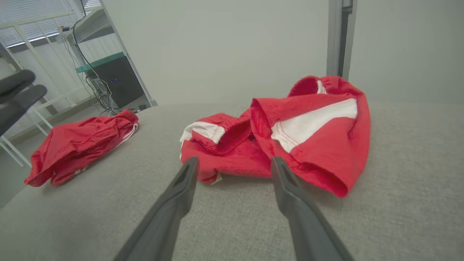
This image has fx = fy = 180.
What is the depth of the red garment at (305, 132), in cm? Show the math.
True size ≈ 21.3 cm
Edges: (195, 122), (369, 139)
Apparent size = sqrt((369 - 195)^2 + (139 - 122)^2) = 175 px
Distance = focal length * true size / apparent size = 180 * 21.3 / 175 = 21.9 cm
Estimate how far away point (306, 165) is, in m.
0.164
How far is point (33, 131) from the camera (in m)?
2.023
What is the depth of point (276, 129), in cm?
20.9
